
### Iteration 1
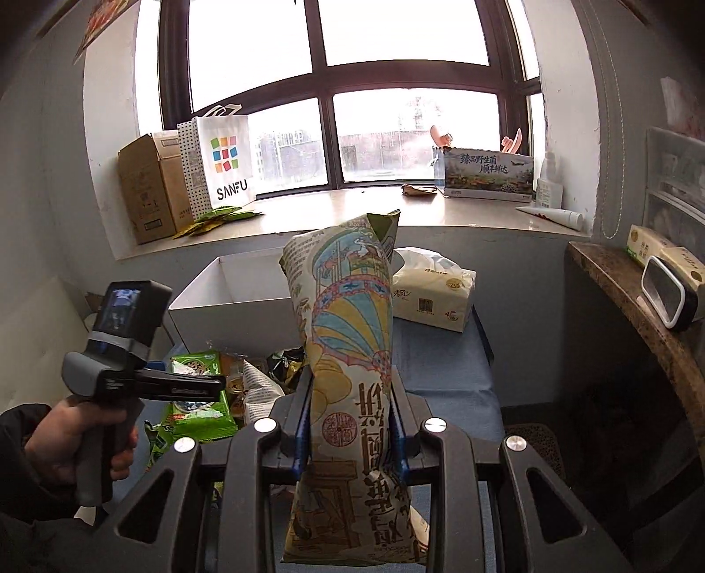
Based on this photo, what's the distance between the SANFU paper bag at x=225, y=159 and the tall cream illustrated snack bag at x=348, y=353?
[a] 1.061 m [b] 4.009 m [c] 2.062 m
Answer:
a

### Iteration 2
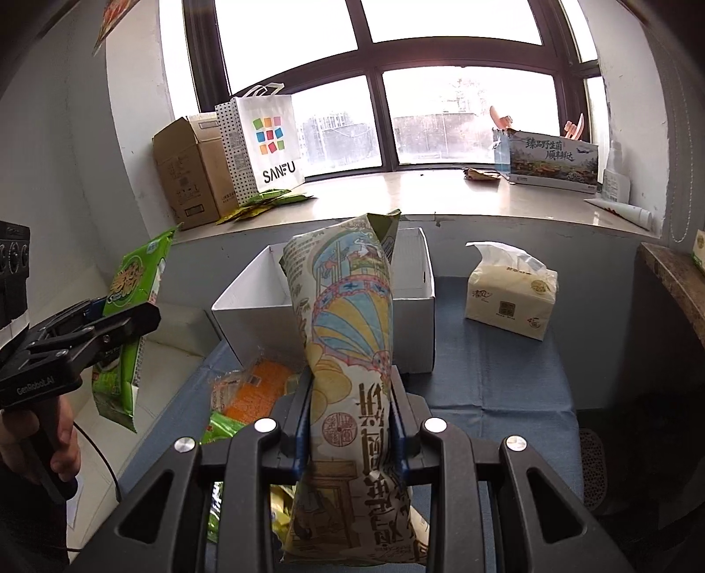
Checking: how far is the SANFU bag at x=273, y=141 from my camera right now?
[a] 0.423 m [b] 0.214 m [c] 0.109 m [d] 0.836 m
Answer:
d
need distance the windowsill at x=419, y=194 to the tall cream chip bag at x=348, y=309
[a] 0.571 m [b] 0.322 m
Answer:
a
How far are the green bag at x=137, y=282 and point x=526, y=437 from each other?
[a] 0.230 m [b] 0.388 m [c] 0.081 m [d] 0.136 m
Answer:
b
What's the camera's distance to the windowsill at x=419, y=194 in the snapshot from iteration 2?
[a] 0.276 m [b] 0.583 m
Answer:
b

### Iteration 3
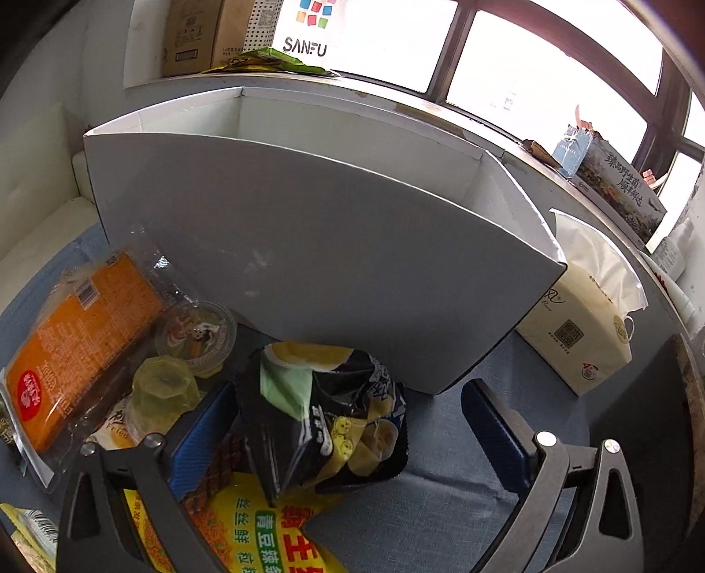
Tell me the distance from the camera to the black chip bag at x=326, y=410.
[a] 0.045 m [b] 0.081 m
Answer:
b
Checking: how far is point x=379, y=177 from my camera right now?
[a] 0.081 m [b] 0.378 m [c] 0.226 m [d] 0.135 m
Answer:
a
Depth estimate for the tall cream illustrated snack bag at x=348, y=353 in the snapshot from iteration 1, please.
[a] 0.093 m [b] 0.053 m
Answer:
a
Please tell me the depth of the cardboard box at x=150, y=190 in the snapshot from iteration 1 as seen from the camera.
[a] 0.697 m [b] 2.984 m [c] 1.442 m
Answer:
a
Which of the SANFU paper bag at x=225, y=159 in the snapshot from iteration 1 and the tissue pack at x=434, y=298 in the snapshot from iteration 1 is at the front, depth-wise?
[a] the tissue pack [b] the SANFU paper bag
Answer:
a
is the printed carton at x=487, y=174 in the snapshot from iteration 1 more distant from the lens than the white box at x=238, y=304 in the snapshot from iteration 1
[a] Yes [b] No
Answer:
a
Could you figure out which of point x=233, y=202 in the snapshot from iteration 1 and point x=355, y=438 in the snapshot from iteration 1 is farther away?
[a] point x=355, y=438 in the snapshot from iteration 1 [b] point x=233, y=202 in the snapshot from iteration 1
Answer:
b
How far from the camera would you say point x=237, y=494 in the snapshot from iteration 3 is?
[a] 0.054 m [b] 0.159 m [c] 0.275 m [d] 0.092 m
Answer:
d
